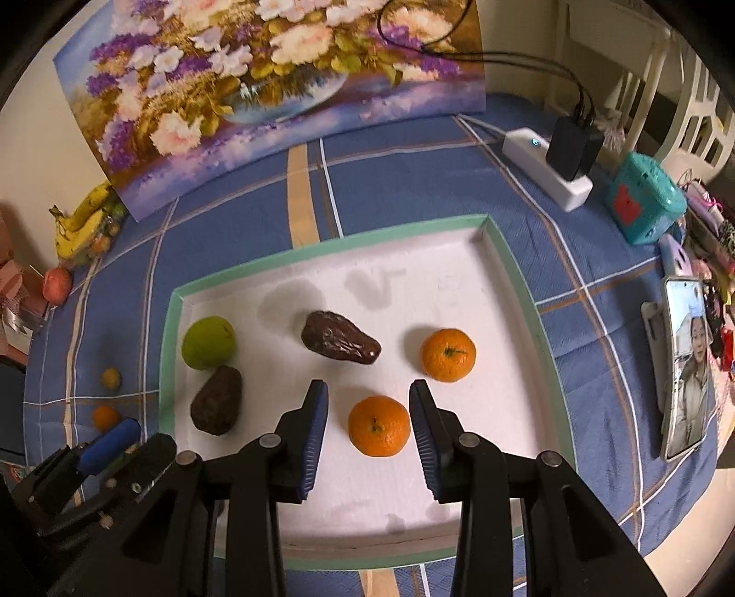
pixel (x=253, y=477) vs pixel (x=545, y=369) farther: pixel (x=545, y=369)
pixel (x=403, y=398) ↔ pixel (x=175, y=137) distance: 0.424 m
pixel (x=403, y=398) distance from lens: 0.186 m
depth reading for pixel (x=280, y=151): 0.330 m
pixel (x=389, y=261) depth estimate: 0.229 m
